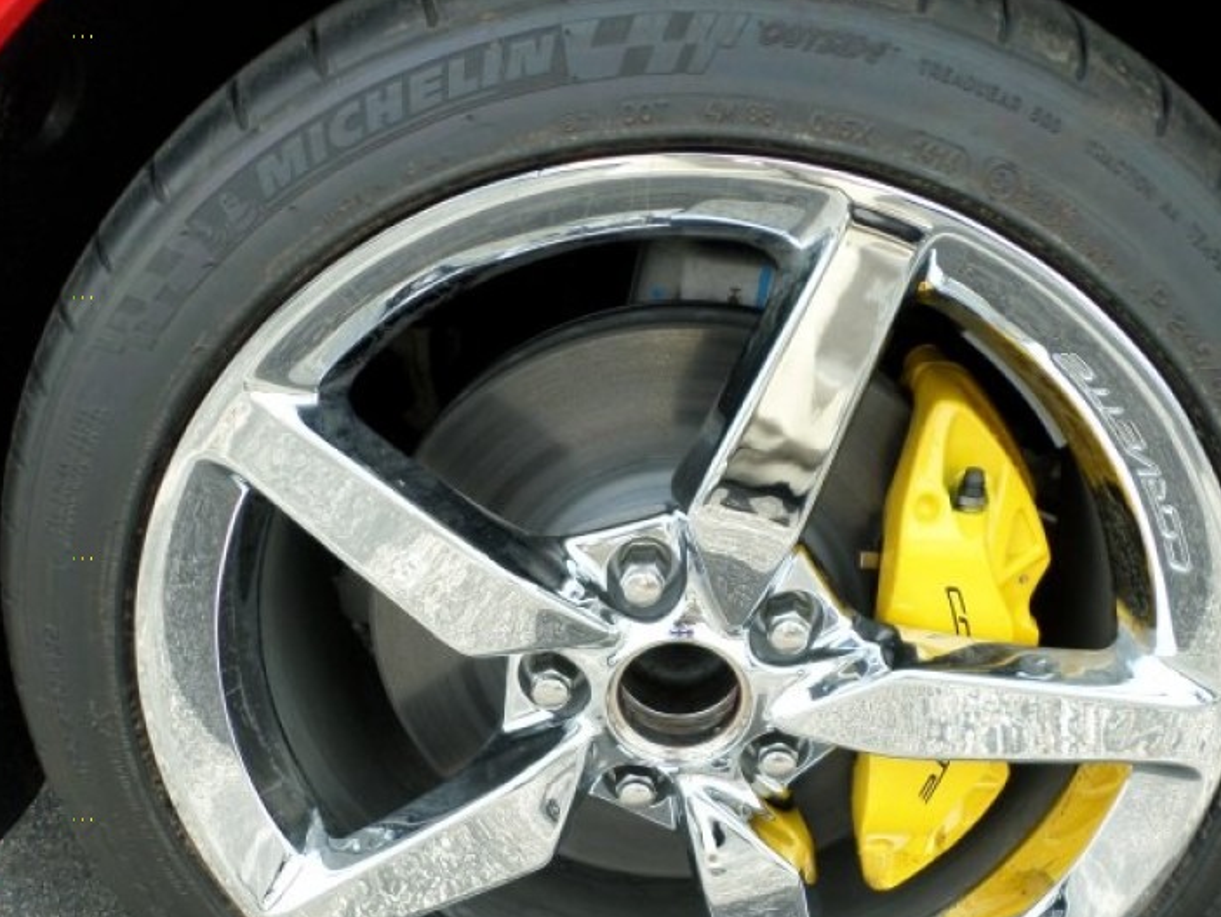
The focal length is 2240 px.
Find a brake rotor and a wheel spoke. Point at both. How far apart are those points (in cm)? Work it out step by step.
Brake rotor: pixel (595, 477), depth ≈ 105.9 cm
Wheel spoke: pixel (1014, 709), depth ≈ 98.6 cm
Gap in the image plane ≈ 21.4 cm
Depth gap = 105.9 − 98.6 = 7.3 cm
Distance = √(gap in the image plane² + depth gap²) = √(21.4² + 7.3²) = 22.6 cm
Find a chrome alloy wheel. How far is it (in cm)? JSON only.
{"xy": [687, 644], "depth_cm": 98.7}
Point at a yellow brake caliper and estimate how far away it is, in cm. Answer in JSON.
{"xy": [964, 594], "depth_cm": 101.2}
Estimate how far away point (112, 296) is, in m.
0.922
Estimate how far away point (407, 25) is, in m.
0.891
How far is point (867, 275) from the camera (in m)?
0.906
